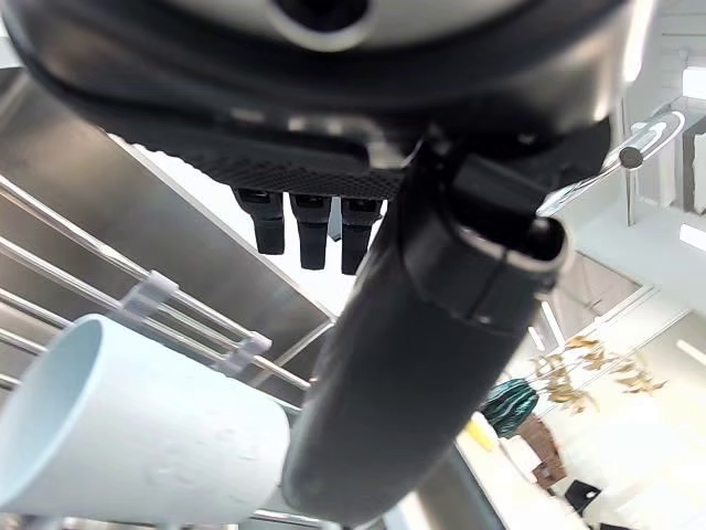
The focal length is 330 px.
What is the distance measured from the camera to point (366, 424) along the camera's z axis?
0.065m

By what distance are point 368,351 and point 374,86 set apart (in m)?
0.042

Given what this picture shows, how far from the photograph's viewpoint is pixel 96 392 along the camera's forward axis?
0.129 metres

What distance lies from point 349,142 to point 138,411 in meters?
0.145

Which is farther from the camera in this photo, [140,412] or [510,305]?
[140,412]

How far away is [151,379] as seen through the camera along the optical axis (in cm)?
14.7

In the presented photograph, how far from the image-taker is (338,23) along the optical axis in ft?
0.130

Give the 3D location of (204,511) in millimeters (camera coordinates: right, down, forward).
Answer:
(-74, 107, 152)

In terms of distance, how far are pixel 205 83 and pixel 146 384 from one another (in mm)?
144

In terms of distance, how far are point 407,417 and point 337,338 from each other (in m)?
0.020

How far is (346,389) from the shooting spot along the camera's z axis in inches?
2.50

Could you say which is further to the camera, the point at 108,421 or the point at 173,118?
the point at 108,421

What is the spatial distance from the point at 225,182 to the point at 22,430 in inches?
6.40

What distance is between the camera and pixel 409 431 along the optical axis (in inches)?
2.53

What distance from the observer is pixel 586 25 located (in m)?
0.039

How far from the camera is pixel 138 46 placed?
0.132 feet

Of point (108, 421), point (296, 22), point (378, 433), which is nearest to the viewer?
point (296, 22)

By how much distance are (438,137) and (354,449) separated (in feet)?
0.203

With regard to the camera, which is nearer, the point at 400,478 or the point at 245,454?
the point at 400,478

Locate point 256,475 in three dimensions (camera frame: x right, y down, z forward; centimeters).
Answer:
(-5.5, 9.9, 16.7)

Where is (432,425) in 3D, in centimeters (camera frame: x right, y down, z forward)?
(1.2, 2.8, 6.3)

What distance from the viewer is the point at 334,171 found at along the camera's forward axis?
6.2cm

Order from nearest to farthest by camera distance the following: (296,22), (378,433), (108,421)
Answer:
(296,22), (378,433), (108,421)
